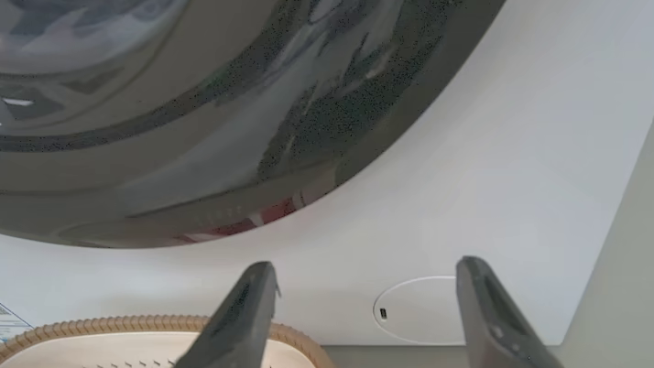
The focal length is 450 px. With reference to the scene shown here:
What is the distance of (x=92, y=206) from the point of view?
0.254m

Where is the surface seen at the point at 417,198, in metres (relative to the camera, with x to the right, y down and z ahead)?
(0.055, 0.009, 0.272)

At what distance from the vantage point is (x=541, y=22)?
0.595ft

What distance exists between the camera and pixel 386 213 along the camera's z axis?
28.6 centimetres

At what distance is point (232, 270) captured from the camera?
35.7 cm

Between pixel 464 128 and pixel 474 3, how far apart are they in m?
0.085

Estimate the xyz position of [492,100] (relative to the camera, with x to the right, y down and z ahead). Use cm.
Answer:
(7.9, -4.0, 21.2)

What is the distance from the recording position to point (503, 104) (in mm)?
214

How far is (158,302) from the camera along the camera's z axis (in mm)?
413

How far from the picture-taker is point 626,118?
0.694 ft

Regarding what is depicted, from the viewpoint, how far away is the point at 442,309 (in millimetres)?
374

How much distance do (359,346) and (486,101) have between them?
0.323 metres

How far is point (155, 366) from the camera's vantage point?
1.280ft

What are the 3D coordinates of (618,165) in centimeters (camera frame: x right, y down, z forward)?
(15.8, -1.0, 23.4)
